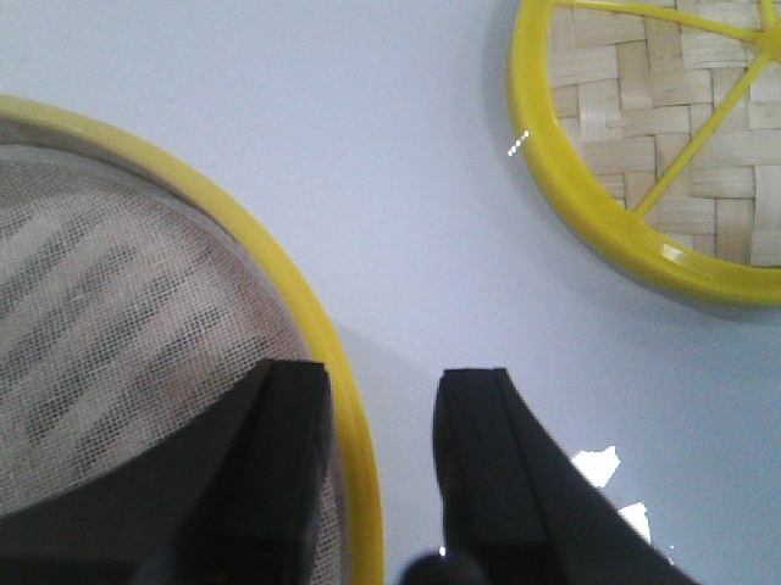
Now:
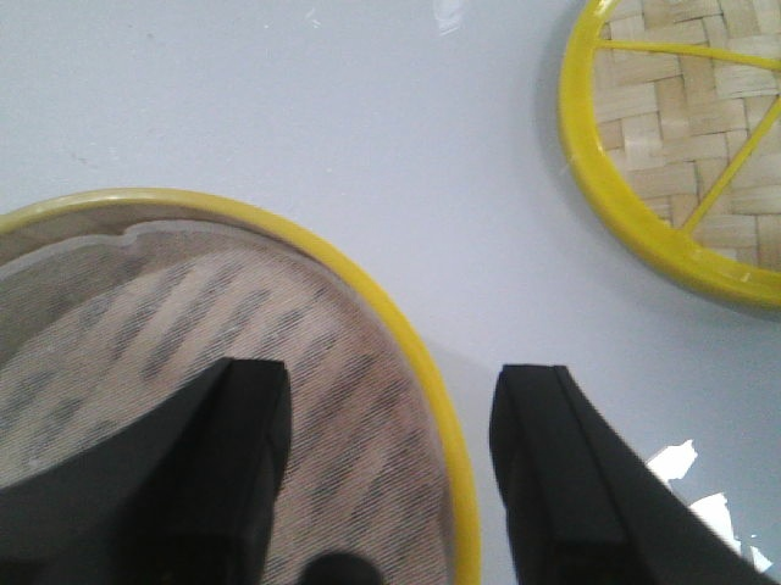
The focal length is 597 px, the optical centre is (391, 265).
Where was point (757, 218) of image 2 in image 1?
[716, 203]
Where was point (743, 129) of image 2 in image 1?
[708, 103]
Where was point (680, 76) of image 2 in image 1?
[644, 40]
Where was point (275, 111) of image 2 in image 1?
[180, 44]
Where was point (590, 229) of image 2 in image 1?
[535, 207]
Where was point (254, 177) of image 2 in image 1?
[149, 119]
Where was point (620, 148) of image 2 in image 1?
[575, 116]
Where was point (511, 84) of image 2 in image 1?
[459, 39]
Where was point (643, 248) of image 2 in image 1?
[593, 229]
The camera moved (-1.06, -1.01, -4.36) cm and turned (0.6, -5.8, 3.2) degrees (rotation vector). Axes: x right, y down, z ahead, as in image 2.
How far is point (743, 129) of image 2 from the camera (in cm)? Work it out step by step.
Match in image 1: (708, 103)
Lens distortion: small
Without the rotation = (708, 103) rotated by (-0.6, 5.8, -3.2) degrees = (779, 80)
Shift in y = 80 - 129 = -49 px
Pixels from centre = 80 - 265 = -185 px
Depth = (focal length * move down - pixels from centre * move ahead) / shift = (597 * (-1.01) - (-185) * (-4.36)) / (-49) = (-602.97 - 806.6) / (-49) = -1409.57 / (-49) = 28.8 cm
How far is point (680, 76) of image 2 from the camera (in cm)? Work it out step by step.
Match in image 1: (644, 40)
Lens distortion: small
Without the rotation = (644, 40) rotated by (-0.6, 5.8, -3.2) degrees = (704, 20)
Shift in y = 20 - 76 = -56 px
Pixels from centre = 20 - 265 = -245 px
Depth = (focal length * move down - pixels from centre * move ahead) / shift = (597 * (-1.01) - (-245) * (-4.36)) / (-56) = (-602.97 - 1068.2) / (-56) = -1671.17 / (-56) = 29.8 cm
